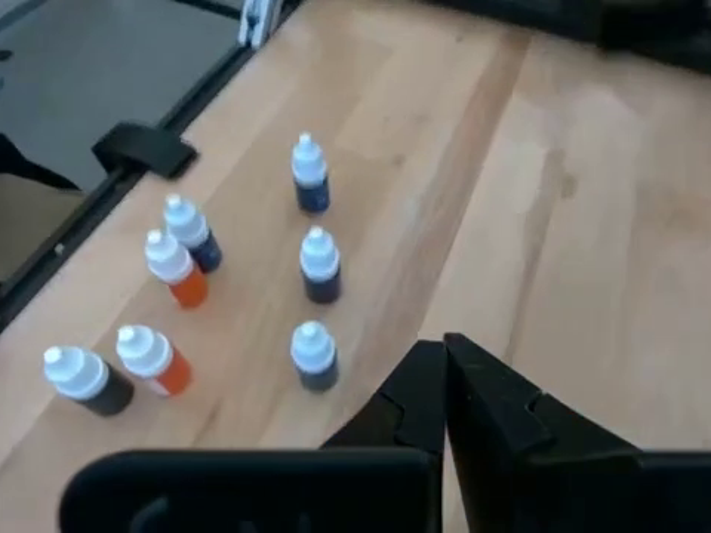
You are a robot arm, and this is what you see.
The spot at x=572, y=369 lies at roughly 222 millimetres from the camera.
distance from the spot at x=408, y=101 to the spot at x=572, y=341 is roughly 192 millimetres
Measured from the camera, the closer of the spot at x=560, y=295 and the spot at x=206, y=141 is the spot at x=560, y=295.
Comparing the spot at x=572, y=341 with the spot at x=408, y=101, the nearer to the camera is the spot at x=572, y=341.
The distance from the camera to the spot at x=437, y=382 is 77 millimetres.
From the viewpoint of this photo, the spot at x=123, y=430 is 215 millimetres away.
